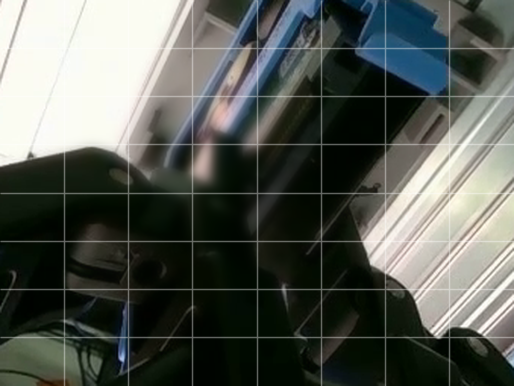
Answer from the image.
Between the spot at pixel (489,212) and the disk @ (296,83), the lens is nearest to the disk @ (296,83).
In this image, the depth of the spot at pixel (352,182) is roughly 14.0 cm.
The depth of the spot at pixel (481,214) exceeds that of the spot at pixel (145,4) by 7.9 cm.
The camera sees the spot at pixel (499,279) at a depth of 54.2 cm.
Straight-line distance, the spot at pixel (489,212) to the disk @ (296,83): 41.3 cm.
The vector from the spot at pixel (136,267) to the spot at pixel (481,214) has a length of 45.4 cm.
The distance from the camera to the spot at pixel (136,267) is 10.9 cm.
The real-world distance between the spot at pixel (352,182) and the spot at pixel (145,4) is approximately 33.6 cm.
